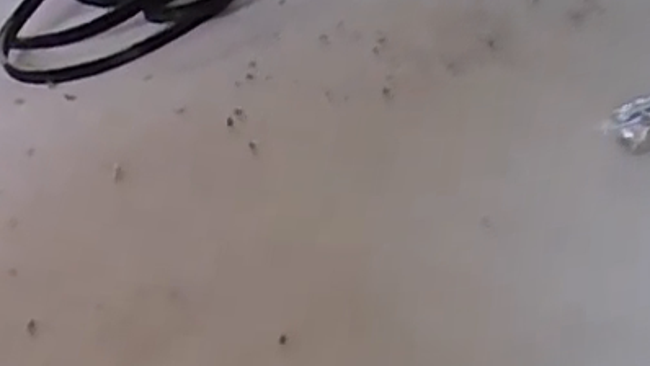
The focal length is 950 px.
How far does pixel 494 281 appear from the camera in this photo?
686mm

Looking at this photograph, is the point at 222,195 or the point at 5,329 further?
the point at 222,195

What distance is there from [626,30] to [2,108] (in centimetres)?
66.9

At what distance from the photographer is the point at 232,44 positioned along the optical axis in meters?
1.118

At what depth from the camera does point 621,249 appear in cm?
67.5

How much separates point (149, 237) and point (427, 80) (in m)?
0.364

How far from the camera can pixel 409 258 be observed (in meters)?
0.724

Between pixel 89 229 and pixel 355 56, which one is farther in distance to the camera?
pixel 355 56

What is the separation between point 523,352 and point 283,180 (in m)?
0.302

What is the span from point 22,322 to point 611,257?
1.432 ft

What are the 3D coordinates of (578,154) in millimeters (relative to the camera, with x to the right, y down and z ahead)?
(223, -25, 823)

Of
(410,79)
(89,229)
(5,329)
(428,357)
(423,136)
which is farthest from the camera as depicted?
(410,79)

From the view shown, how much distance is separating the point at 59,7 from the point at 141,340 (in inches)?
28.61

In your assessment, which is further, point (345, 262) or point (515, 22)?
point (515, 22)

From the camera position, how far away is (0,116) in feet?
3.348

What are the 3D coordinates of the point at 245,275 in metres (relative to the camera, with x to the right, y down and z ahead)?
(-0.061, 0.071, 0.734)

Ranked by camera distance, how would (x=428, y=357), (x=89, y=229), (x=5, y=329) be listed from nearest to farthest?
(x=428, y=357), (x=5, y=329), (x=89, y=229)

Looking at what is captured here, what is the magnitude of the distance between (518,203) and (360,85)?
0.888ft

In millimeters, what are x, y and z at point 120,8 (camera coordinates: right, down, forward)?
(-253, -215, 1188)

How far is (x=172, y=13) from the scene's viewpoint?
3.783ft

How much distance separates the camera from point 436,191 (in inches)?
31.91

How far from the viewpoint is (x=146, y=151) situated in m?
0.910

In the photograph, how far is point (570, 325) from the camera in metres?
0.643
